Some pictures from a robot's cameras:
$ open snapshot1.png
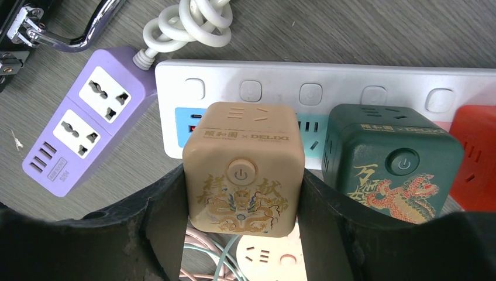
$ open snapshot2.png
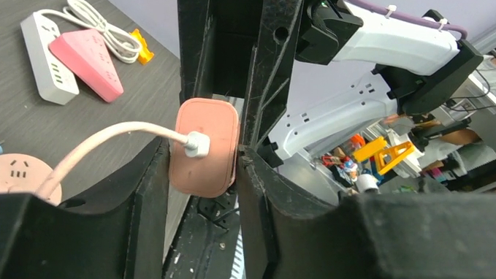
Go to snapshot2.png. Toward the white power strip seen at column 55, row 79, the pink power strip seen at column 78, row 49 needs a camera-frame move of 1.5 cm left, 5.3 cm down and 4.6 cm back.
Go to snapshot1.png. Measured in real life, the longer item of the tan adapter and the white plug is the tan adapter.
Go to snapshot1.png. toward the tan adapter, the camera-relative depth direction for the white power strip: closer
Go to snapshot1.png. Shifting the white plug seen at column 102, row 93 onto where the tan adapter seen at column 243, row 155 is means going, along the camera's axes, 11.4 cm right, 4.5 cm down and 8.5 cm back.
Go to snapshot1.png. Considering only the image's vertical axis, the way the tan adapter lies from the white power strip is down.
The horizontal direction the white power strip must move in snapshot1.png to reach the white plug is left.
